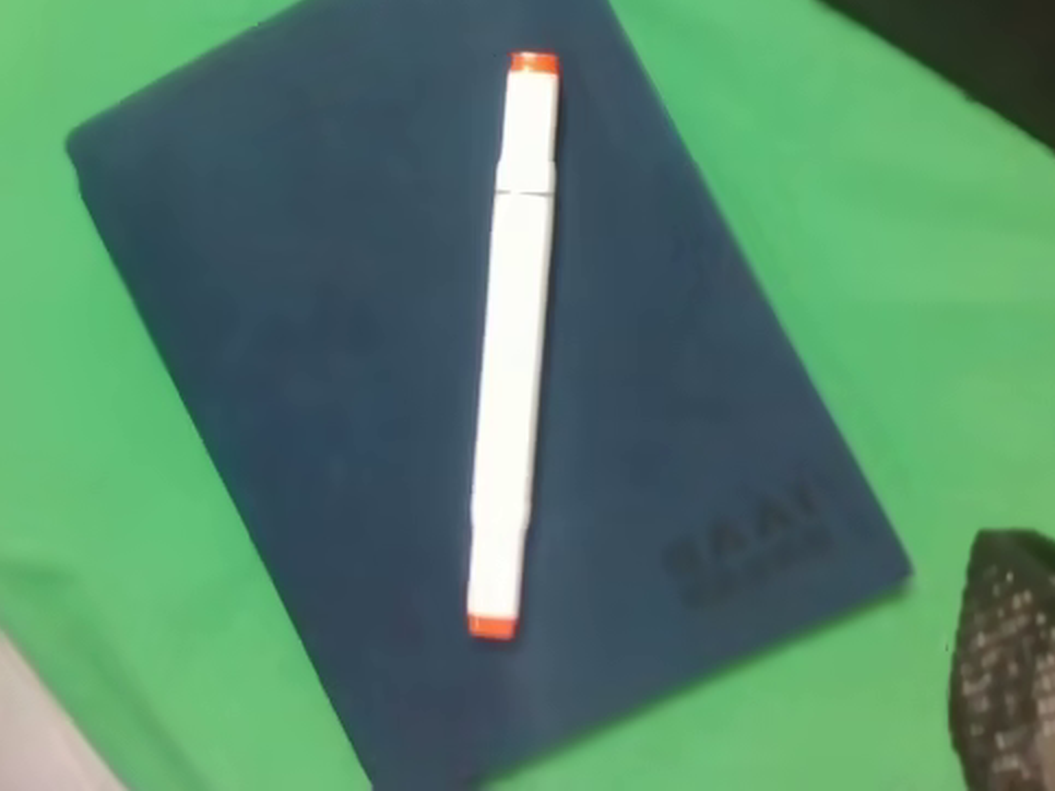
| length of the pen | 16.4 cm. |
| the pen - width | 1.6 cm. |
